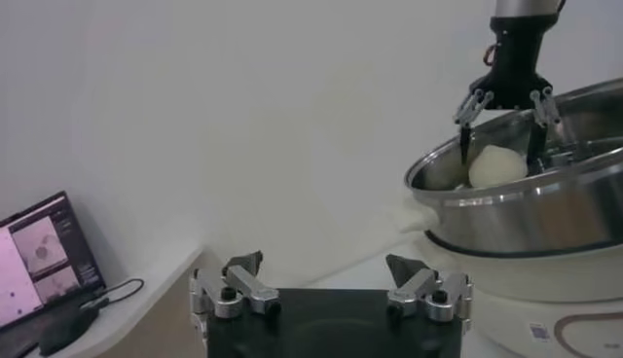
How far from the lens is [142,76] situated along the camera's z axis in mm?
728

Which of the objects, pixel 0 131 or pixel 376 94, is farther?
pixel 0 131

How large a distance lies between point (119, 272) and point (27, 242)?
21.9 centimetres

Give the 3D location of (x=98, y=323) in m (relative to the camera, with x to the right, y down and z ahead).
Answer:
(-0.355, 0.232, 0.530)

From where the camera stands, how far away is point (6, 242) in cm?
78.2

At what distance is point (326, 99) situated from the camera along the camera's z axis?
0.708 metres

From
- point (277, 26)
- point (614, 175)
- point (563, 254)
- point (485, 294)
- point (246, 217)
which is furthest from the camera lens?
point (246, 217)

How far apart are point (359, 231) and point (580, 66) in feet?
1.891

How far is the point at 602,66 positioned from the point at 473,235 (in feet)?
2.040

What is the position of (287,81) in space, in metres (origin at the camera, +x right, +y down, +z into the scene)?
(-0.053, -0.227, 0.707)

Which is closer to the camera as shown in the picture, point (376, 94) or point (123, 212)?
point (376, 94)

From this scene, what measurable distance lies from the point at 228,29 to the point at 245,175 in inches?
12.69

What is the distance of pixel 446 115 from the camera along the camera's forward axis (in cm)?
69.6

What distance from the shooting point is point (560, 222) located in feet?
0.871

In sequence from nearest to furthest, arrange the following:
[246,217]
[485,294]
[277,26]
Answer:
[485,294] → [277,26] → [246,217]

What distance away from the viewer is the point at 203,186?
2.514ft

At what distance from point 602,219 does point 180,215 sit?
30.19 inches

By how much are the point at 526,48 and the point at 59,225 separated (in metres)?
0.975

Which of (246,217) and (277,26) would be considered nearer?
(277,26)

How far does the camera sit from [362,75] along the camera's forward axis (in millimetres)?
693

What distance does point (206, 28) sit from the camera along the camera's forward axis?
2.290 ft

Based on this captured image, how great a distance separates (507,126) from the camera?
0.489 m

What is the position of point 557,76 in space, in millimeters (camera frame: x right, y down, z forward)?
(514, -226, 666)
